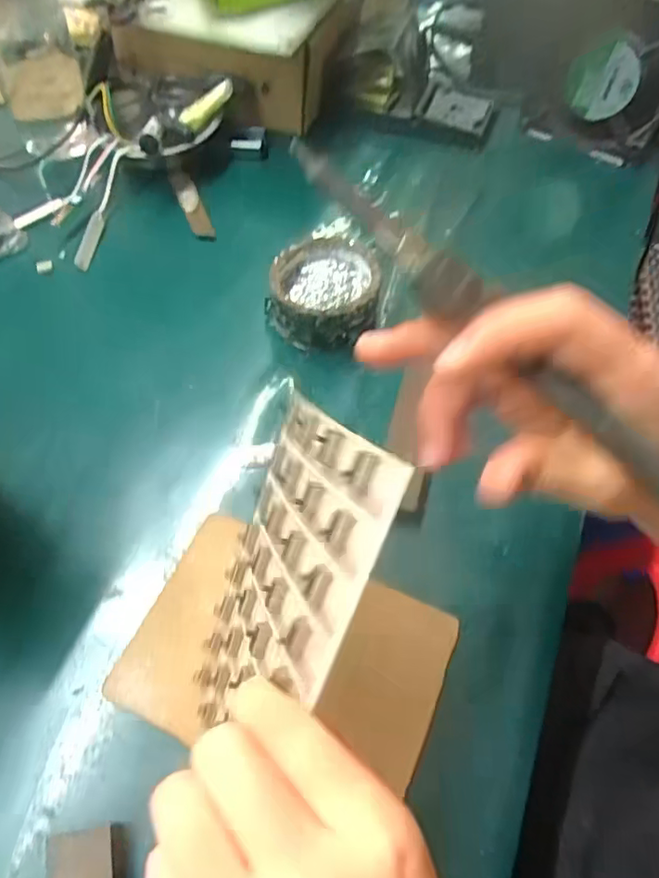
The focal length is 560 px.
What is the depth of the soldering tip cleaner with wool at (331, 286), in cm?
43.7
